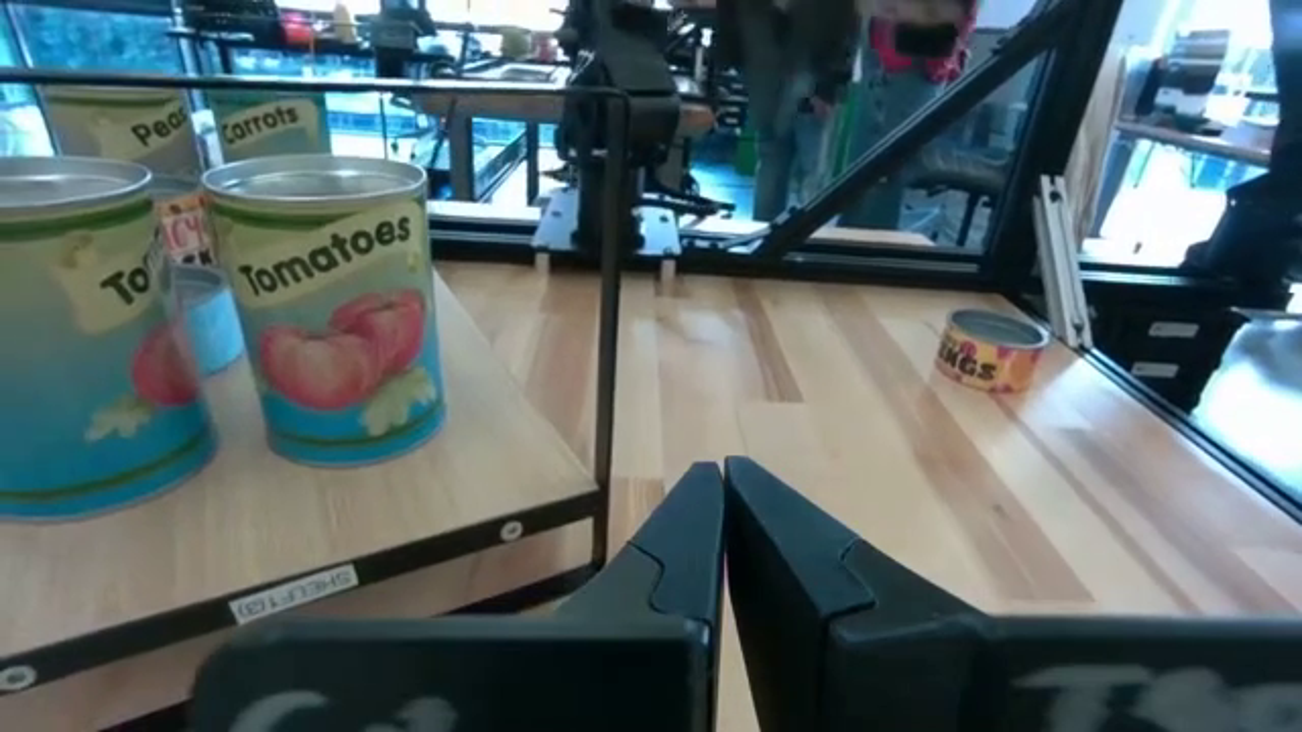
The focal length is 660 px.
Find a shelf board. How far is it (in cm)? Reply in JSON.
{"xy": [119, 580], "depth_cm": 18.8}
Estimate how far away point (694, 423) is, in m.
0.368
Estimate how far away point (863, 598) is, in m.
0.061
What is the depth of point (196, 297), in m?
0.283
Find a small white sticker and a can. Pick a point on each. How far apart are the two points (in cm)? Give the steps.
Small white sticker: pixel (332, 580), depth ≈ 20.0 cm
Can: pixel (318, 214), depth ≈ 19.9 cm
Offset across the image ≈ 11.2 cm
Depth offset = 20.0 - 19.9 = 0.1 cm
Total distance = √(offset across the image² + depth offset²) = √(11.2² + 0.1²) = 11.2 cm
